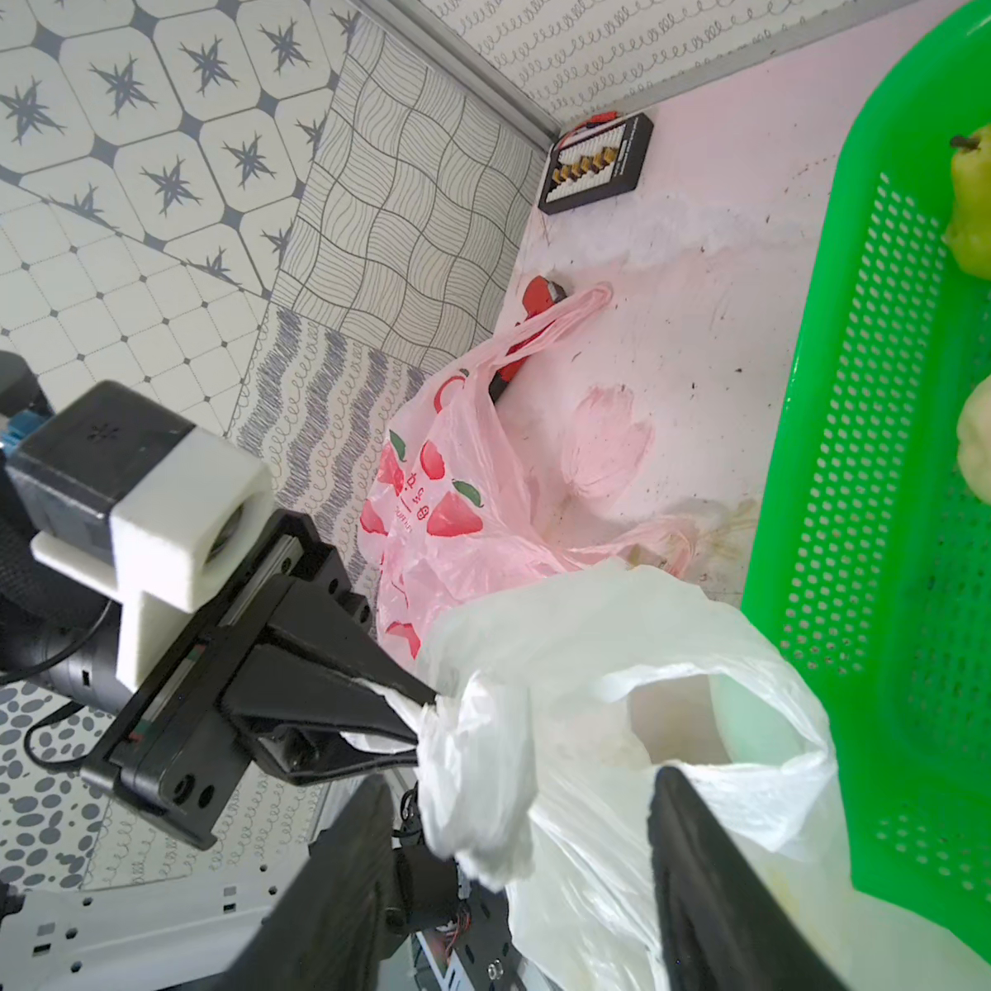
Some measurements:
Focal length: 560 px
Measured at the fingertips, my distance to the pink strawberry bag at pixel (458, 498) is 16.2 inches.
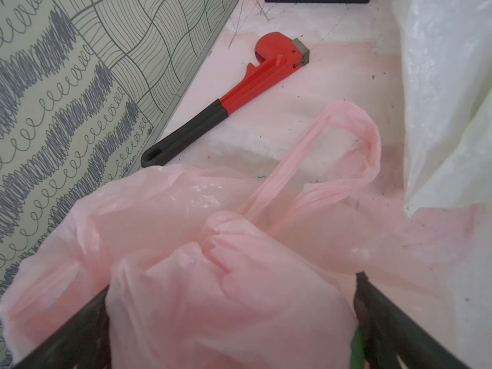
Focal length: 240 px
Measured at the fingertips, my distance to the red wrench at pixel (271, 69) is 9.1 inches.
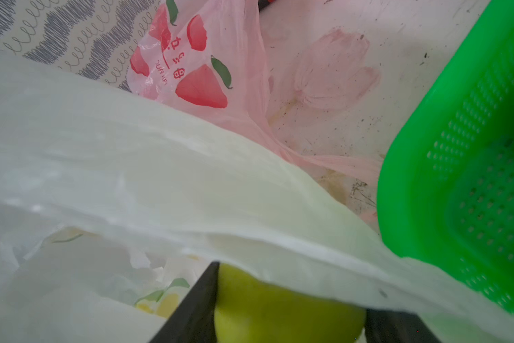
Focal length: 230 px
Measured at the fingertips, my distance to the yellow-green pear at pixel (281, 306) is 0.8 inches.
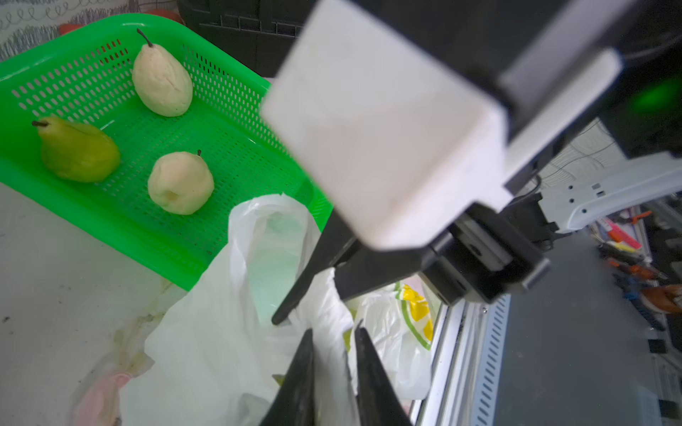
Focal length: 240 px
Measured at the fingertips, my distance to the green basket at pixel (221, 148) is 14.7 inches.
